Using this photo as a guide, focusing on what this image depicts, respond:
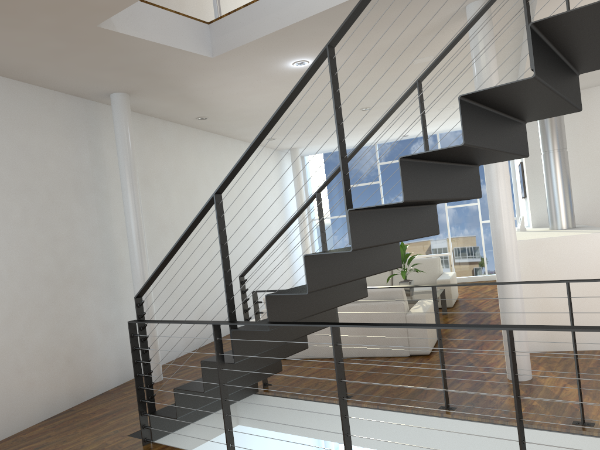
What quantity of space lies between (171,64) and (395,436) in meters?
2.93

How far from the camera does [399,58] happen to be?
4.23 m

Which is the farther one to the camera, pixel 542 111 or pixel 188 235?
pixel 188 235

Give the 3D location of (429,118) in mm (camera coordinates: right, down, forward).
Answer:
(1738, -1606, 6956)

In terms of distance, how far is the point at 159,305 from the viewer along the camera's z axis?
16.3 feet

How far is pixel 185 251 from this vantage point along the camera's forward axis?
215 inches

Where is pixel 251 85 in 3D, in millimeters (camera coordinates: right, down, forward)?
(-417, -1324, 4485)

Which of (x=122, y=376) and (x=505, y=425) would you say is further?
(x=122, y=376)

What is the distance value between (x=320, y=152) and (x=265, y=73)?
465 cm

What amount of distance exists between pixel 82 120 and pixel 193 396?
8.47ft

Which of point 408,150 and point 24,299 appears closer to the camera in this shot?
point 24,299

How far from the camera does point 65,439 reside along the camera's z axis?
125 inches

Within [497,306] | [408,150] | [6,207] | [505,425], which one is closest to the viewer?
[505,425]

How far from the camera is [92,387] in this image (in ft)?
13.3

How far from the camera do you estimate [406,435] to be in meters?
3.03

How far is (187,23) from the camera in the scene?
11.6 ft

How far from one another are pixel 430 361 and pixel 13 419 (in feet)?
9.65

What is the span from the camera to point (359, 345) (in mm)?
4303

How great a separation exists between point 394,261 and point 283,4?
1782 mm

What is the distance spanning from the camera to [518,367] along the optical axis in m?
3.27

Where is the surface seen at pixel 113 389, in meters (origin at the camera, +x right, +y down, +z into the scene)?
(-1.51, 1.23, 4.21)

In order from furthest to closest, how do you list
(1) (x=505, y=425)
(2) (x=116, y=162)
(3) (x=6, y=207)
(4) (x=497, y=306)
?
(4) (x=497, y=306) → (2) (x=116, y=162) → (3) (x=6, y=207) → (1) (x=505, y=425)

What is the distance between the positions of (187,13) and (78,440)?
188 inches
